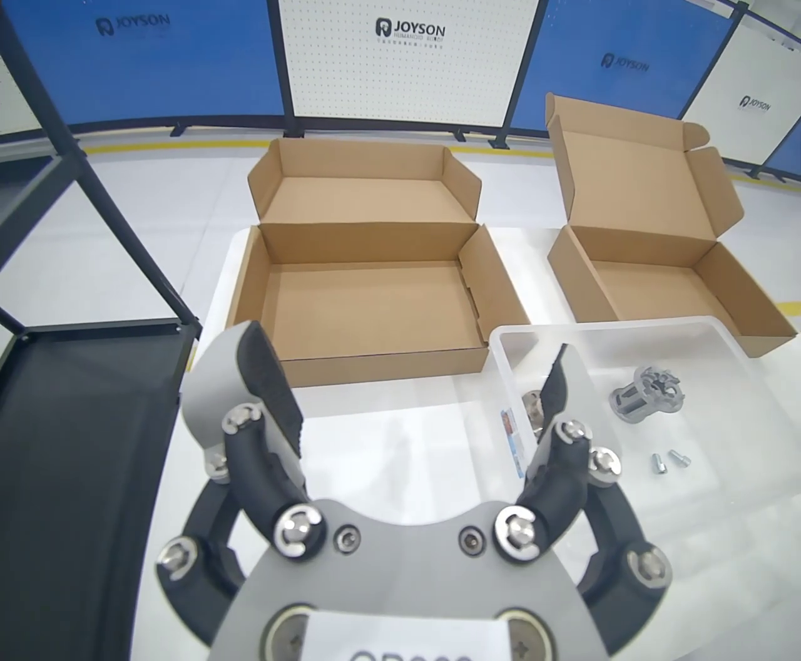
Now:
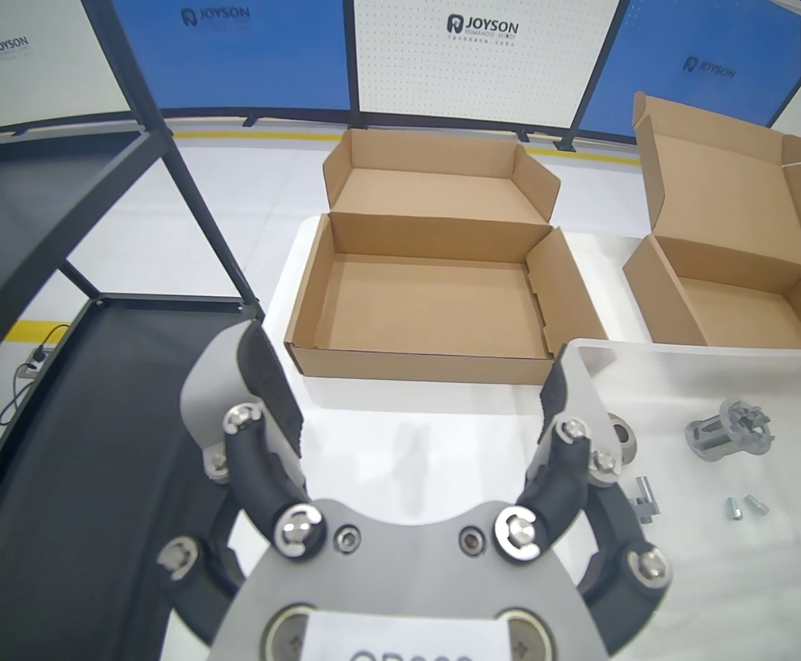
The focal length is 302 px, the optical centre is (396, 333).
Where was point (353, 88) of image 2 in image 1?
[286, 93]
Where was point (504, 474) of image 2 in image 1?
[449, 459]
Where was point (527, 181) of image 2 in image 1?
[454, 182]
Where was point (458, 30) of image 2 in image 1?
[387, 33]
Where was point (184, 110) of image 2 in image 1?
[105, 123]
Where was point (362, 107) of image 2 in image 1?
[296, 112]
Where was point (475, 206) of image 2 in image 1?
[407, 209]
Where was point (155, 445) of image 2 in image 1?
[100, 482]
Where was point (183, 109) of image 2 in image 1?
[103, 122]
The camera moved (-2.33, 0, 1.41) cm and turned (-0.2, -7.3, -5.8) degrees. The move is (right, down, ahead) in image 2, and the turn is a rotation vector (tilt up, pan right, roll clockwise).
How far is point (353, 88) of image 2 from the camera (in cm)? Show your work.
Same point in image 1: (286, 93)
Lens distortion: too large to triangulate
Depth: about 145.3 cm
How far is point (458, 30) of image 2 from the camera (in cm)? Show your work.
Same point in image 1: (387, 33)
Lens distortion: too large to triangulate
Depth: about 128.4 cm
